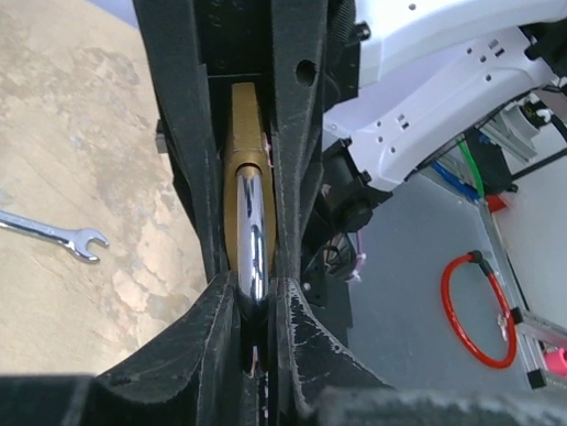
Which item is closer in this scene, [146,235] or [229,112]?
[229,112]

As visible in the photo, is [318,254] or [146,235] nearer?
[146,235]

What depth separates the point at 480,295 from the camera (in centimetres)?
82.9

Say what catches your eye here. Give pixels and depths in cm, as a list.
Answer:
- chrome shackle [248, 176]: 15.9 cm

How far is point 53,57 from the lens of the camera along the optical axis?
21.14 inches

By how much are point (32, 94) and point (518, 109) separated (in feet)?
4.474

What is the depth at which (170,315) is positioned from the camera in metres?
0.451

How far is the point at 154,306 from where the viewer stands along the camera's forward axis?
0.446 metres

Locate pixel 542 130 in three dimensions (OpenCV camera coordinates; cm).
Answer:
(107.8, -34.4, 196.1)

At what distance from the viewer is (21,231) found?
0.406 metres

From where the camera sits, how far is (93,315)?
1.333 feet

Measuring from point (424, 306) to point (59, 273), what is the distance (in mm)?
512

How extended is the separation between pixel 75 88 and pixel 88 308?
0.266 metres

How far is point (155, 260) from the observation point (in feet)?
1.553

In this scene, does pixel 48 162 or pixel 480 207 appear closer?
pixel 48 162

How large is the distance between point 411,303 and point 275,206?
573 mm

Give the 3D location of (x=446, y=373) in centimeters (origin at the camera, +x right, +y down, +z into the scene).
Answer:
(22.4, 22.0, 65.2)

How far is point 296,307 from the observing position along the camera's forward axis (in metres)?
0.109
